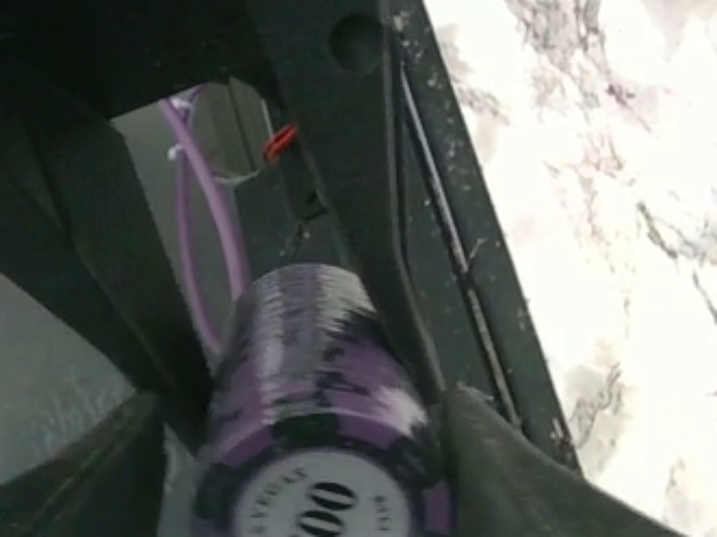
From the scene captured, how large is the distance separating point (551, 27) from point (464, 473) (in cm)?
36.9

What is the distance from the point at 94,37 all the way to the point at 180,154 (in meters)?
0.43

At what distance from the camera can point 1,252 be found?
0.13m

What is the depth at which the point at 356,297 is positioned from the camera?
0.17 m

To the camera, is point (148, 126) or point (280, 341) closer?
point (280, 341)

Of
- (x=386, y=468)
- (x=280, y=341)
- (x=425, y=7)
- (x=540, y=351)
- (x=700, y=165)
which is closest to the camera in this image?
(x=386, y=468)

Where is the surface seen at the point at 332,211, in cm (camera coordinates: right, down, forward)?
(-0.4, -0.9, 13.7)

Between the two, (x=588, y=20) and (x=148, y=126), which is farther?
(x=148, y=126)

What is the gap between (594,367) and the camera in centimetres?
38.7

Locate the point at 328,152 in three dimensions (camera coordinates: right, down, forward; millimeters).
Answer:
(-5, -17, 129)

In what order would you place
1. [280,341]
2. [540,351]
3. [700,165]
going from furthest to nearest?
[540,351] → [700,165] → [280,341]

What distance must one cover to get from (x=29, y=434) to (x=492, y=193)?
0.40 metres

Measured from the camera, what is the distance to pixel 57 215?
0.13 meters

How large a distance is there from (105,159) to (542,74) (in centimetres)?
31.6

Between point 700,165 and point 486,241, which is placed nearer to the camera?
point 700,165

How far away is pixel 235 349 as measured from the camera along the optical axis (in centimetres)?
15.8

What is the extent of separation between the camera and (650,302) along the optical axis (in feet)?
1.24

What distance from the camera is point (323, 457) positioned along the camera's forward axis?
0.410 feet

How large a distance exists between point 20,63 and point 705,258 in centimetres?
30.9

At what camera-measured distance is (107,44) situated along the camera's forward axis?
5.79 inches

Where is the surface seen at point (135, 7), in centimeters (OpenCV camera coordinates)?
(-3.7, -4.3, 13.9)

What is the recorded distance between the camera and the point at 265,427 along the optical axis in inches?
4.84

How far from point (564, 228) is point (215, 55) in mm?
274
